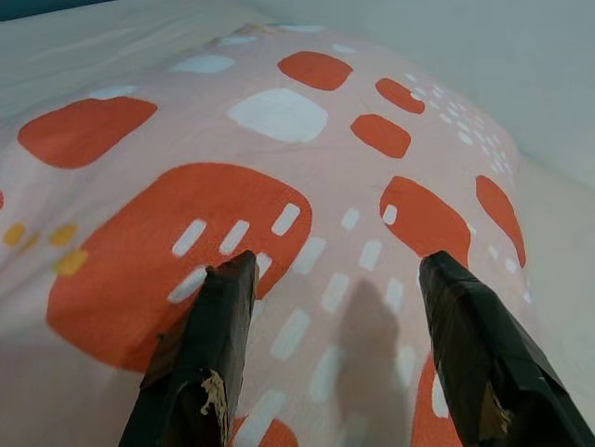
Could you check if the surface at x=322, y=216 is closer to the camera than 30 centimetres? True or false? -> true
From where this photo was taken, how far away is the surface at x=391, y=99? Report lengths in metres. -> 0.242 metres
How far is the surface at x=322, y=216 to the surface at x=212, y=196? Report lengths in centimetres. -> 4.2 centimetres
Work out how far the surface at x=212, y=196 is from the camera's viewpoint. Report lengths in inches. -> 5.3 inches
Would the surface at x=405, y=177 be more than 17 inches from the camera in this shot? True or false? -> false
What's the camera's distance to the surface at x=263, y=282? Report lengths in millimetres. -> 124 millimetres
